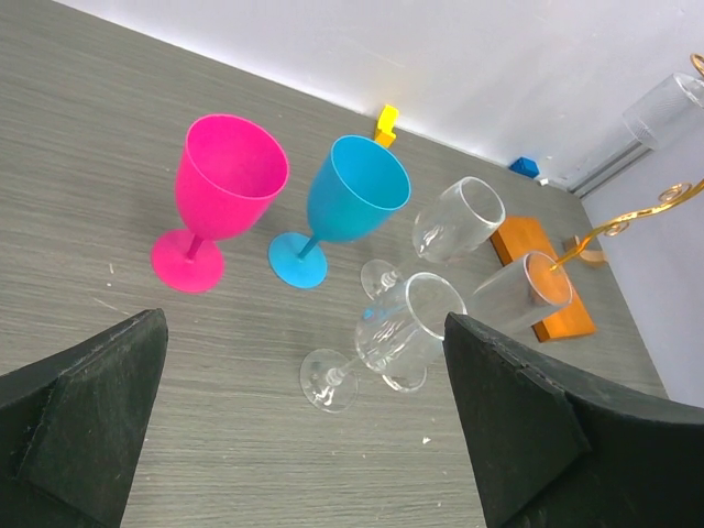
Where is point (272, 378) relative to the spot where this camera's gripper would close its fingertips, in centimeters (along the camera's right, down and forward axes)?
(-6.3, 9.4, 31.3)

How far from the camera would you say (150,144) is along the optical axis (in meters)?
0.53

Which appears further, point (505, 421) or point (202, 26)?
point (202, 26)

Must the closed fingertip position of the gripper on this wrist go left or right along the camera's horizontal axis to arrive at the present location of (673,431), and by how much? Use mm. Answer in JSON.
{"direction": "right", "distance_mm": 54}

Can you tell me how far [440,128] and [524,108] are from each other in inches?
5.68

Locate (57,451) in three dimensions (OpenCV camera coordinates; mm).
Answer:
(-54, 34, 82)

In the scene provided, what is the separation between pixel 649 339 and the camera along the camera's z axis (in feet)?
2.86

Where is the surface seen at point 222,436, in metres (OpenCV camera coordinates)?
(-0.114, 0.152, 0.409)

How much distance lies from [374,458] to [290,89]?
53.1 cm

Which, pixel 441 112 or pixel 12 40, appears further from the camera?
pixel 441 112

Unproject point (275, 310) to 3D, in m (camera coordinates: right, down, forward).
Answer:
(-0.083, 0.050, 0.503)

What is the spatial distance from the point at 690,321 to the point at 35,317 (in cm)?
94.0

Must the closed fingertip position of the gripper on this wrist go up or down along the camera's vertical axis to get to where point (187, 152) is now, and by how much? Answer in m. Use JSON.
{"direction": "up", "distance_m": 0.101}

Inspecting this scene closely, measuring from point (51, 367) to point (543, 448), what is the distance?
98 mm

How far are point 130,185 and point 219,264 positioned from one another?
12.8 cm

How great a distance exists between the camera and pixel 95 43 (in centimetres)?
56.6

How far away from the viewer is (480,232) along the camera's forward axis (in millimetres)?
470

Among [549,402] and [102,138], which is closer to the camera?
[549,402]

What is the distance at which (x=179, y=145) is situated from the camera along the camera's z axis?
0.55 meters

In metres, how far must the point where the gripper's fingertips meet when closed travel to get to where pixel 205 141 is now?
0.28

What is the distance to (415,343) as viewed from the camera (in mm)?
361

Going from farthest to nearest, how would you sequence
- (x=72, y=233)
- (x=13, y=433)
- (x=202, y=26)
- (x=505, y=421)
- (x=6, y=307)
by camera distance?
1. (x=202, y=26)
2. (x=72, y=233)
3. (x=6, y=307)
4. (x=505, y=421)
5. (x=13, y=433)

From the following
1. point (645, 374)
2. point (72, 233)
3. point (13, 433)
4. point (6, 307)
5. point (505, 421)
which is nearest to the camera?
point (13, 433)

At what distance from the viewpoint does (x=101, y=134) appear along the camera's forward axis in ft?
1.65

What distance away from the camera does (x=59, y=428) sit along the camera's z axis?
83mm

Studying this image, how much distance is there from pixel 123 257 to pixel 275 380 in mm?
190

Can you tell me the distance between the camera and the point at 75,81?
0.52m
